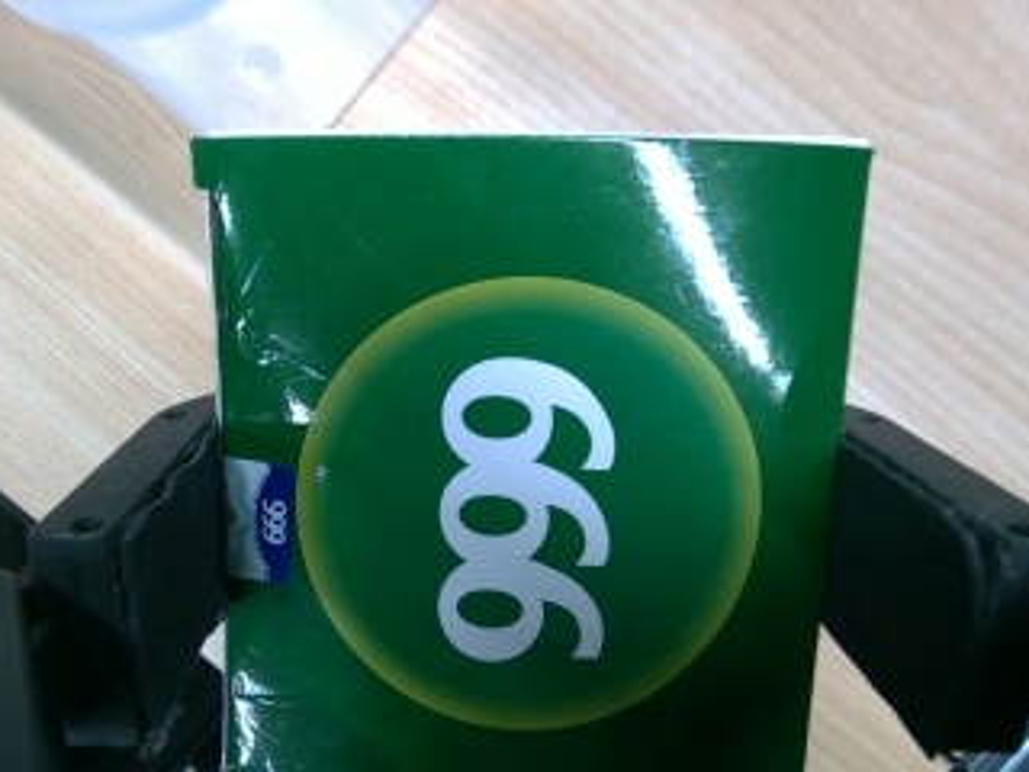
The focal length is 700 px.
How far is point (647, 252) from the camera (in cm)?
7.7
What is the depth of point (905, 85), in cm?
20.3
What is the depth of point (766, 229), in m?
0.076
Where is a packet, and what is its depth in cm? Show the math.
Location: (535, 313)
Endpoints: (228, 450), (835, 454)
Size in pixels = √((835 - 228)² + (454 - 450)²) = 607 px
Actual size ≈ 7.1 cm
Distance from the camera = focal length · actual size / size in pixels = 700 · 7.1 / 607 = 8.2 cm
